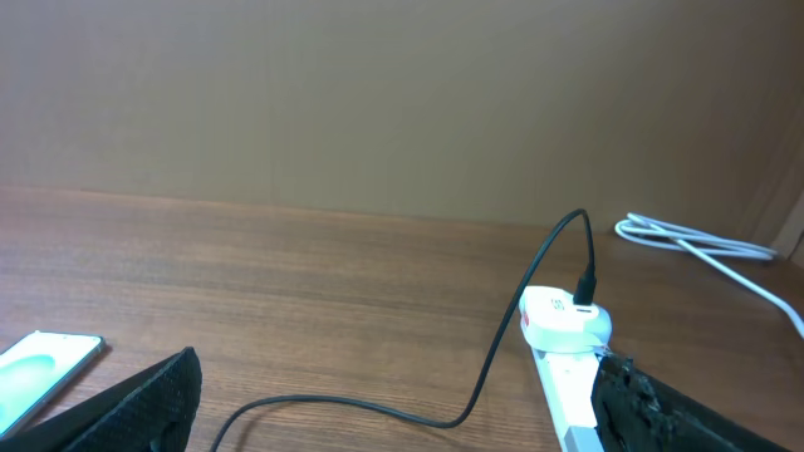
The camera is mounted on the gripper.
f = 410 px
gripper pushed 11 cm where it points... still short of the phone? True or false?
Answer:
True.
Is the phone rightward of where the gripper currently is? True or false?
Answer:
False.
